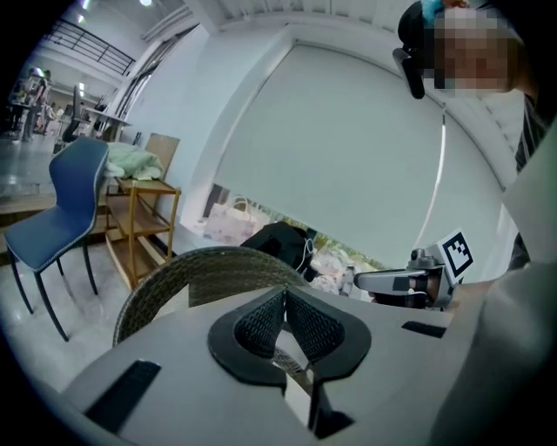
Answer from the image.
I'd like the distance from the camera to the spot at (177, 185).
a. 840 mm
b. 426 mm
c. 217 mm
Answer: a
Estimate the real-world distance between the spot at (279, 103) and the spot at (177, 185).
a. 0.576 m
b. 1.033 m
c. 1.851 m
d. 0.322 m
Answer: b
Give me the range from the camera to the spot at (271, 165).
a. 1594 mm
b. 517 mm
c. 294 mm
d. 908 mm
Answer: d
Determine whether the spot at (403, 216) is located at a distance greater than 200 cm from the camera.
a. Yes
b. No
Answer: b
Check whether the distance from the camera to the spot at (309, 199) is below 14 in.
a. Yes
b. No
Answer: b
